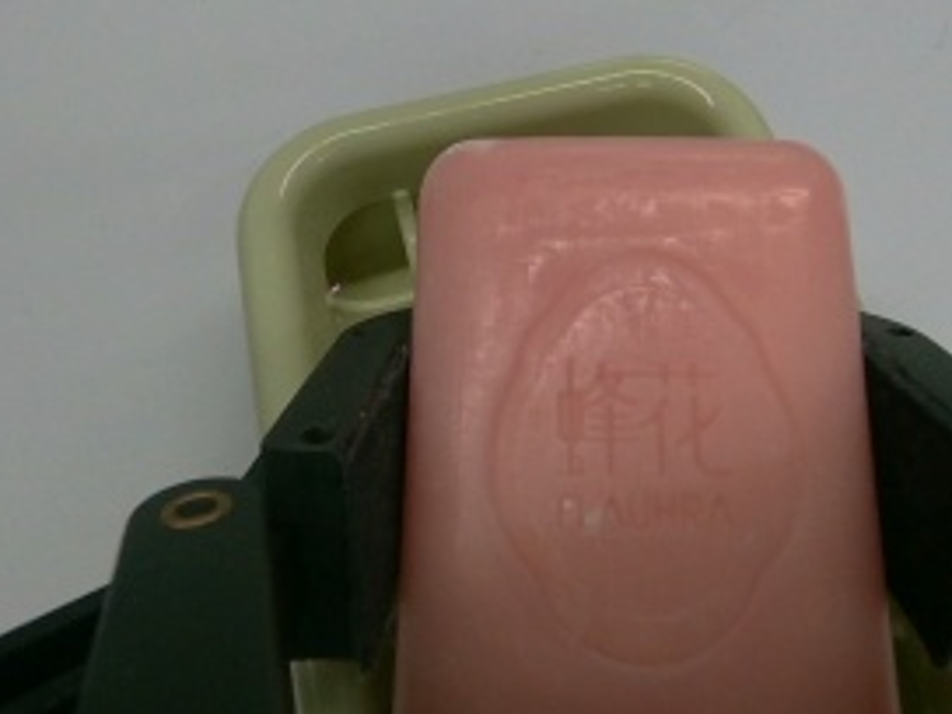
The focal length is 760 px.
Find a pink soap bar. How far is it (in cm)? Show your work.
Pixel: (642, 596)
Edge pixels: (411, 441), (866, 441)
Size in pixels = 866 - 411 = 455 px
Real size: about 4.8 cm
Depth = focal length * real size / size in pixels = 760 * 4.8 / 455 = 8.0 cm
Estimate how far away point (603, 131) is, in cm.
12.8
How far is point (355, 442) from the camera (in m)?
0.071
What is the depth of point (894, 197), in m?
0.153
